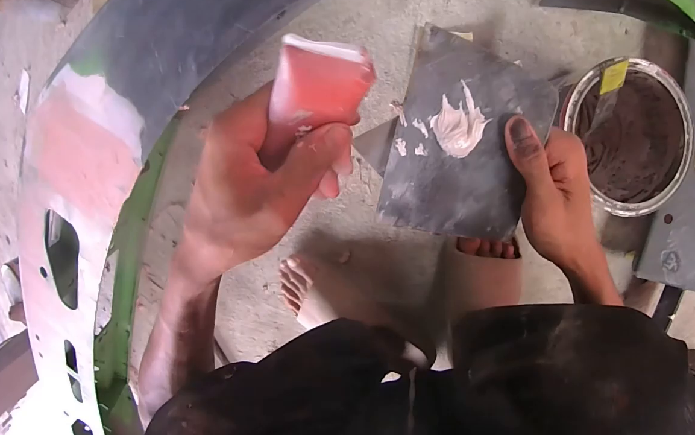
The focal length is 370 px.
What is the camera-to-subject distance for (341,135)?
0.208 meters

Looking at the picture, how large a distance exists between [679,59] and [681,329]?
527 millimetres

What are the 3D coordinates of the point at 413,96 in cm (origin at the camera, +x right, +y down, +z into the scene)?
(4.2, -8.1, 23.6)

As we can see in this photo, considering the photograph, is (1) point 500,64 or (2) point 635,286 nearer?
(1) point 500,64

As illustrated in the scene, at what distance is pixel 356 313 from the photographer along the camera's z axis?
0.573 m

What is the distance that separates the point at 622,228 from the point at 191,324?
1.963ft

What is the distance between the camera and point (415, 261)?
0.572 metres

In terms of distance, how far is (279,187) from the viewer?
201 millimetres

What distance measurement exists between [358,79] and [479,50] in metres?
0.093

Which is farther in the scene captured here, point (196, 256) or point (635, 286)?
point (635, 286)

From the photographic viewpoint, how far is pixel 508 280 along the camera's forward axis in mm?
516

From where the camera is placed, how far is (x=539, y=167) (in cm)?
20.0

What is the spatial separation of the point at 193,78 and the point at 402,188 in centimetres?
20.5

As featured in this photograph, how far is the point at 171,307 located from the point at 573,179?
0.283 meters

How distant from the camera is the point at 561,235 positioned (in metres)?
0.210

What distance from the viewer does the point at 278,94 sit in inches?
7.23

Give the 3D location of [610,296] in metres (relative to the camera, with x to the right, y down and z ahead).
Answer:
(0.205, 0.066, 0.237)

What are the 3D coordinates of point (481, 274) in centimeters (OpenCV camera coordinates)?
(19.8, 8.6, 52.7)

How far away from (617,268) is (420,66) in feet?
1.723

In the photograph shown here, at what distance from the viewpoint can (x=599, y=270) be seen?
0.230 m
